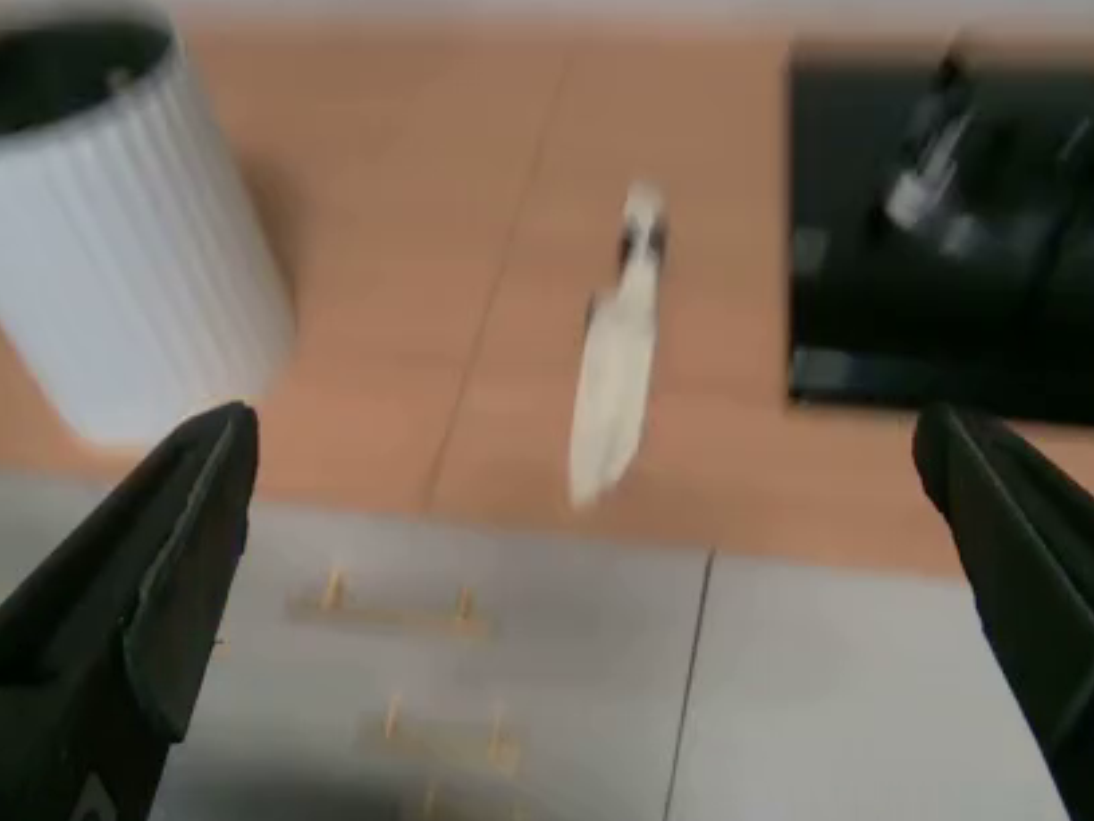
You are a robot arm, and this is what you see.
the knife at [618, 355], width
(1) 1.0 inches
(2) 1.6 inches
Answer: (2)
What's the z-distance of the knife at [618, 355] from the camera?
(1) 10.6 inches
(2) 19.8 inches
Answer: (2)
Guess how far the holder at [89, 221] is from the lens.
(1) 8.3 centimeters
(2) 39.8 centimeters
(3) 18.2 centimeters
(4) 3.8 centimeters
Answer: (2)
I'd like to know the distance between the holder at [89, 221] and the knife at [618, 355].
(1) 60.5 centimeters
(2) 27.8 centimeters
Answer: (2)
